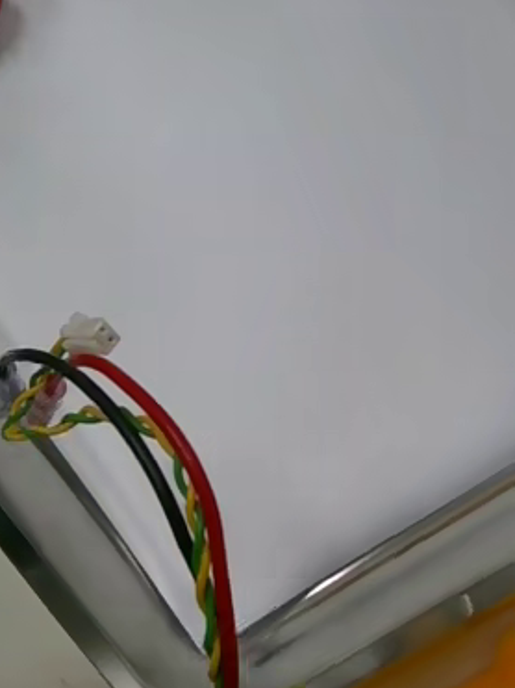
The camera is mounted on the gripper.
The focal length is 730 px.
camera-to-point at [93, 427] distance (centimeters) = 24
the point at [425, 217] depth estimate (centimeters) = 22
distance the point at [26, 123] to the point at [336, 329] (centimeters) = 12
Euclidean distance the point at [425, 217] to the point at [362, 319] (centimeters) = 4
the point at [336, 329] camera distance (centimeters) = 23
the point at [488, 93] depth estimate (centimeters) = 21
